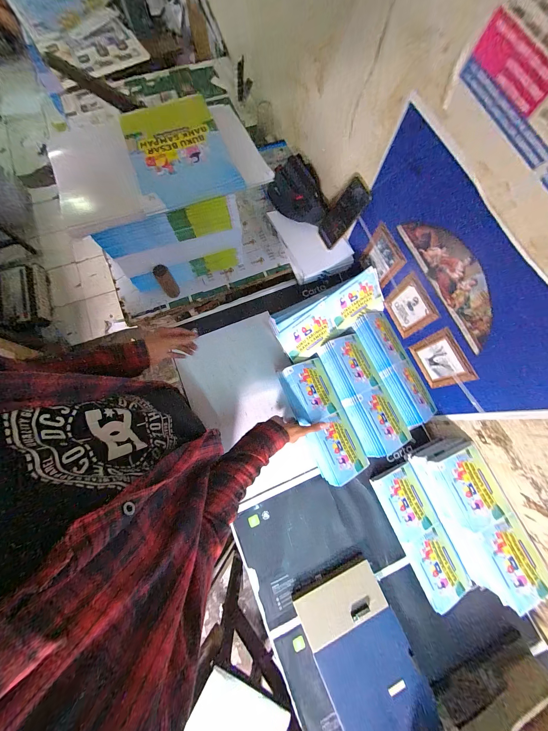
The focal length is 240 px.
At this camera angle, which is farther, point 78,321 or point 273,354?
point 78,321

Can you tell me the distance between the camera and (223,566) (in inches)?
45.97

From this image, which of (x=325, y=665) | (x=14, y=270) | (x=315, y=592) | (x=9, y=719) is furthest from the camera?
(x=14, y=270)

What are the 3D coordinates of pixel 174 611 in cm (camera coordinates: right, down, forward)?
(-8.2, 20.1, 19.7)

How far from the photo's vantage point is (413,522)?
0.608m

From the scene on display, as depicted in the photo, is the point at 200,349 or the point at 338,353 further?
the point at 200,349

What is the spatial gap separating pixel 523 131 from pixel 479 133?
0.058 meters

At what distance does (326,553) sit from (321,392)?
412 mm

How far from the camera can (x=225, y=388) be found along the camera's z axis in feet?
2.314

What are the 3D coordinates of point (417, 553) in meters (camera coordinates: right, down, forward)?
(0.355, 0.465, 0.596)

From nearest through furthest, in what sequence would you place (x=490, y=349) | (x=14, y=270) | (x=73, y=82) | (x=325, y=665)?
(x=490, y=349) → (x=325, y=665) → (x=73, y=82) → (x=14, y=270)

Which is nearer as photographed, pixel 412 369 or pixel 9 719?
pixel 9 719

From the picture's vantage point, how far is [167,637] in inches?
7.08

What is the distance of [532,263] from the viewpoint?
35.6 centimetres

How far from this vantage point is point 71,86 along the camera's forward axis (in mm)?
961

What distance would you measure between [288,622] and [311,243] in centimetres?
101.2

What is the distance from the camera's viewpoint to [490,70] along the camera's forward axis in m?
0.324

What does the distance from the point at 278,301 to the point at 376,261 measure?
310 millimetres

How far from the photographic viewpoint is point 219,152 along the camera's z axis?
549mm

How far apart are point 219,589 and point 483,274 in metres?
1.747

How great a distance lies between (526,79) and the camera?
299 millimetres

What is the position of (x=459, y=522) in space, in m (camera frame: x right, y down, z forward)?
(0.431, 0.365, 0.560)

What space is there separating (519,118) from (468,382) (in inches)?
17.08
